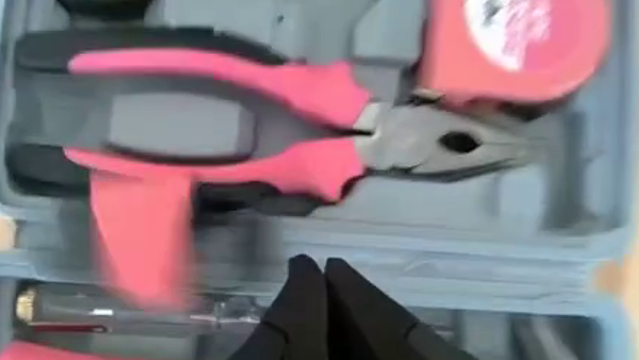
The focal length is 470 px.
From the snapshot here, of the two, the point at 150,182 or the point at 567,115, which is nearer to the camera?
the point at 150,182

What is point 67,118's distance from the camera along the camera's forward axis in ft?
0.492

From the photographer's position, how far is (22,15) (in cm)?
15.9

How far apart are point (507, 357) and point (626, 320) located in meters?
0.041

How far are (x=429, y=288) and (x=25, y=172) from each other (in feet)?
0.450

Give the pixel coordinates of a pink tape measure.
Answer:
(522, 22)

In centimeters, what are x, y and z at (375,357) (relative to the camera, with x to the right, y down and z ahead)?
(0.8, 2.5, 6.6)

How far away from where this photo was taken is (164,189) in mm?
139

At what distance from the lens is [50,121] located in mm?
150

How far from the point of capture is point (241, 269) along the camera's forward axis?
15.0 cm

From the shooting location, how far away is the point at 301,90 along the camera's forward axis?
6.04 inches

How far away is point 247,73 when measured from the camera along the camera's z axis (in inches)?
5.97

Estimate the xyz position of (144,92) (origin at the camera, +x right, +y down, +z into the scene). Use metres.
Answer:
(-0.057, -0.029, 0.152)

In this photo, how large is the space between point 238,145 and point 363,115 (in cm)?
4.2

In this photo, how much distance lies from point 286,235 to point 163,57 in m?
0.068

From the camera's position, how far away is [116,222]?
0.135m
